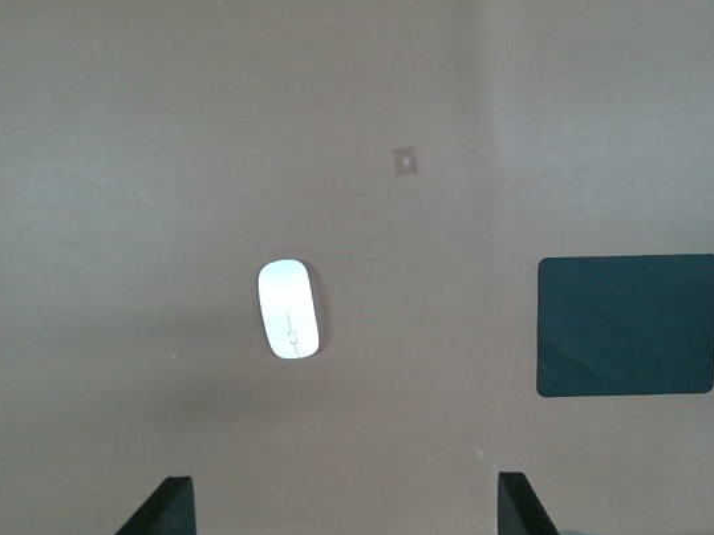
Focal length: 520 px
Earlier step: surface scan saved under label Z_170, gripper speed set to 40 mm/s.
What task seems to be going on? Probably moving the mouse onto the mat.
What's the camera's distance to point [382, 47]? 55.6 centimetres
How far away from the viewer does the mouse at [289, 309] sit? 58.3 centimetres
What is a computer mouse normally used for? It is used to move a pointer and click on things on a computer screen.
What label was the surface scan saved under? The surface scan was saved under the label Z_170.
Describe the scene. A white computer mouse sits on a plain greyish-brown surface, with a dark green rectangular mat to its right. Two dark gripper fingers show at the bottom edge. There is also a small square mark on the surface above the mouse.
